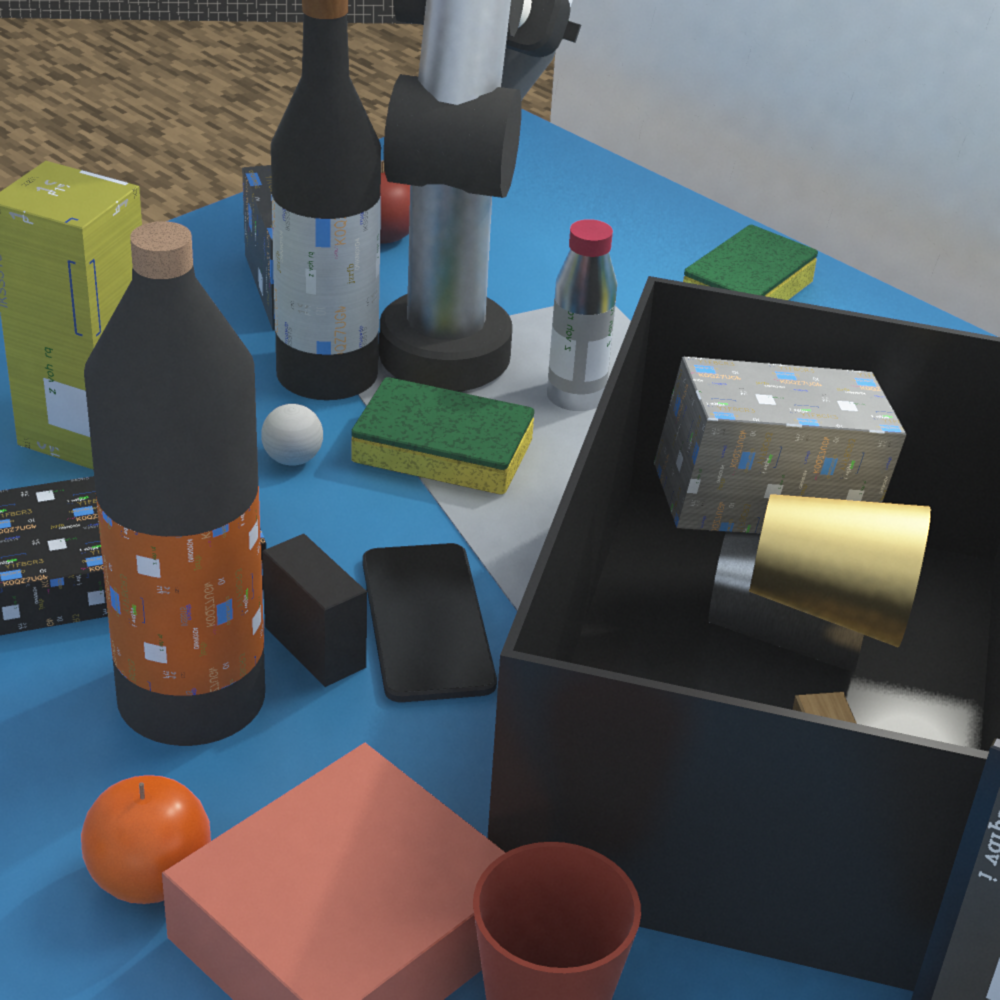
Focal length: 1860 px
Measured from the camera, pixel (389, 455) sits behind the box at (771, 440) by 21 cm.
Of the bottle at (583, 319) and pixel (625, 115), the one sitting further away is pixel (625, 115).
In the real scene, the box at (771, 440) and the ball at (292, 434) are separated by 35 cm, point to point.
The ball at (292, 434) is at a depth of 127 cm.
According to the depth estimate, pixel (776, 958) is 97 cm from the camera.
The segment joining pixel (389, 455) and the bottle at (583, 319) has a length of 17 cm.
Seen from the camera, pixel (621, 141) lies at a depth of 184 cm.
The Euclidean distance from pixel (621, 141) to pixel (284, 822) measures 104 cm.
